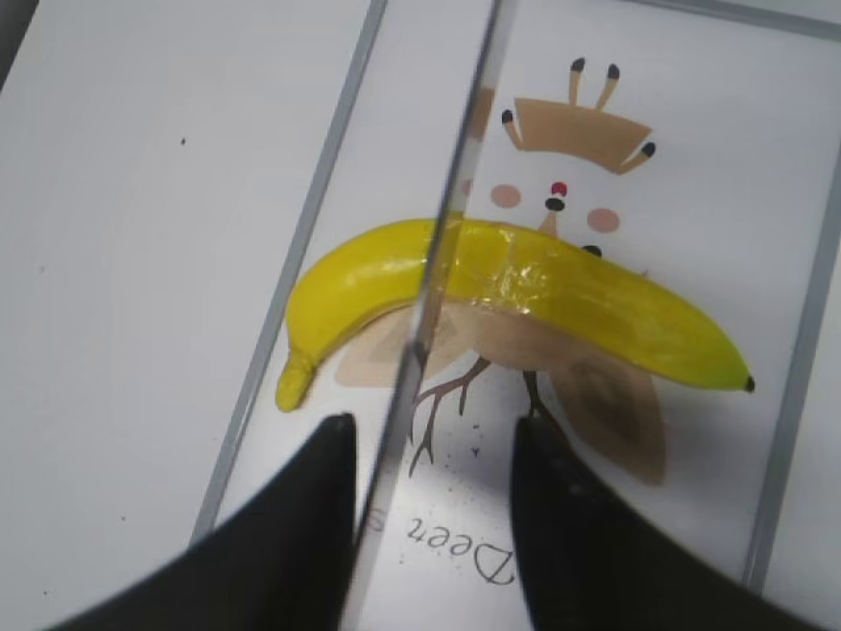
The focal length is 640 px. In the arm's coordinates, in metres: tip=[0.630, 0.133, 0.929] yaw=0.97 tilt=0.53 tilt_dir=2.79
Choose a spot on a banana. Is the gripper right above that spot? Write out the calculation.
Banana: pixel (509, 268)
Spot straight below the gripper: (481, 431)
Gap right in the image ≈ 0.013 m
Gap up in the image ≈ 0.063 m
Image right, in the arm's axes = (cos(yaw), sin(yaw)) = (cos(0.97), sin(0.97)) = (0.565, 0.825)
Image up, in the arm's axes = (-sin(yaw), cos(yaw)) = (-0.825, 0.565)
Move = gap right · image right + gap up · image up = 0.013 · (0.565, 0.825) + 0.063 · (-0.825, 0.565) = (-0.045, 0.046) m
New position = tip + move = (0.630, 0.133) + (-0.045, 0.046) = (0.585, 0.179) m
Distance to move = √((-0.045)² + 0.046²) = 0.064 m
Lined up (within 0.02 m)? 0.064 ≥ 0.02, so no
